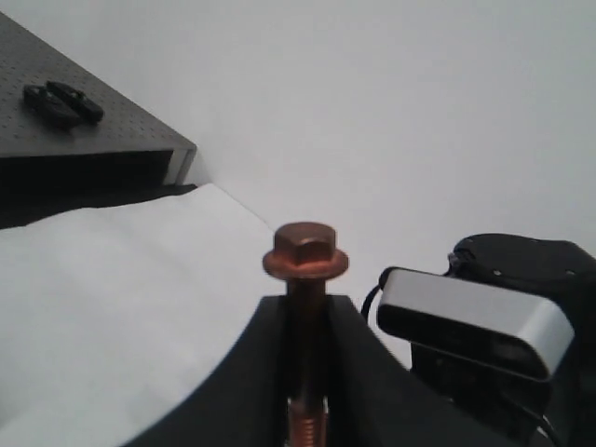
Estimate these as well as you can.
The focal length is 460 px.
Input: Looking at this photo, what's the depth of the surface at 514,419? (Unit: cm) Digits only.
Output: 17
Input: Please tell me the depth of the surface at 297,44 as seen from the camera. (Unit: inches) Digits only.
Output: 29
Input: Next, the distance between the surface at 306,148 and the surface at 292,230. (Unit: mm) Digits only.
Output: 667
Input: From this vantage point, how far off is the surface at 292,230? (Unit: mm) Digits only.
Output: 102
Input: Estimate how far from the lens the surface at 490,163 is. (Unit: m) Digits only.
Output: 0.65
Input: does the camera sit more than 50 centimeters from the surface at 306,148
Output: Yes.
